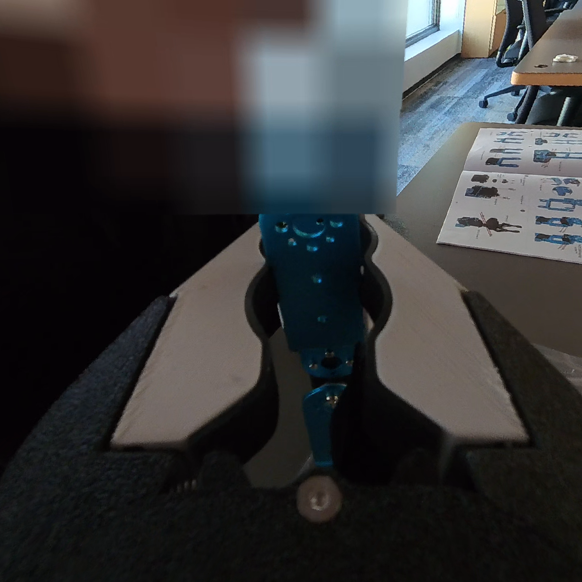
### Say the depth of point 419,177. Round it. Answer in a sentence.
From where the picture was taken, point 419,177 is about 60 cm away.

### how far away is point 98,452 from the camera in this shot
Round it. Answer in a sentence.
The picture puts point 98,452 at a depth of 7 cm.

### Is point 242,446 at less than 18 cm from the camera?
yes

### Find the depth of point 200,394. Round it. Answer in a sentence.
Point 200,394 has a depth from the camera of 7 cm.

### What's the 3D distance point 9,261 to point 242,446? Round it. Answer in a sentence.
Measured point to point, point 9,261 and point 242,446 are 29 cm apart.

### From where this photo was taken, how far away is point 3,368? Round it. Answer in a sentence.
From the viewpoint of this photo, point 3,368 is 33 cm away.

